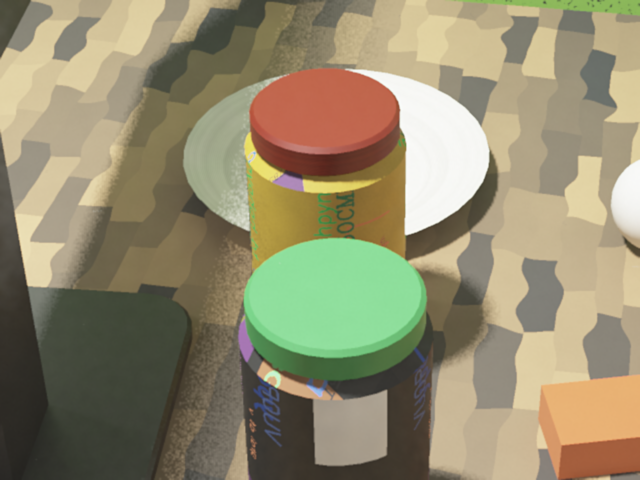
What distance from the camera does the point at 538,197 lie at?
847mm

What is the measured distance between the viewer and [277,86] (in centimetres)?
70.1

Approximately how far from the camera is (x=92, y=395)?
28.37 inches

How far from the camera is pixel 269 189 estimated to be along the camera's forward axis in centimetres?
68.3

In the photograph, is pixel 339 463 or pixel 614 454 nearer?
pixel 339 463

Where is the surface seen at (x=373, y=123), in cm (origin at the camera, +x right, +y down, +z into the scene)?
(2.3, -5.0, 67.7)

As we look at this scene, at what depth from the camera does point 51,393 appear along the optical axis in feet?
2.369

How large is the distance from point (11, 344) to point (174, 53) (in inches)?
13.92

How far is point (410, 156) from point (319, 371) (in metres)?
0.323

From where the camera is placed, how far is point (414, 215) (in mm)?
816

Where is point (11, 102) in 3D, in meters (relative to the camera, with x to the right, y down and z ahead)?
(-0.180, -0.080, 0.931)

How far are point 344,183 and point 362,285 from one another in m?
0.093

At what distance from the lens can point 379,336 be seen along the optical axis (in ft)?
1.861

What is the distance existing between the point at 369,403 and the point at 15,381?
0.170 metres

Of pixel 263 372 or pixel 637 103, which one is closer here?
pixel 263 372

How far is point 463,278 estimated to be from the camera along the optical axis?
0.795 meters

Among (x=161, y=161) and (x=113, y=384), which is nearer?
(x=113, y=384)
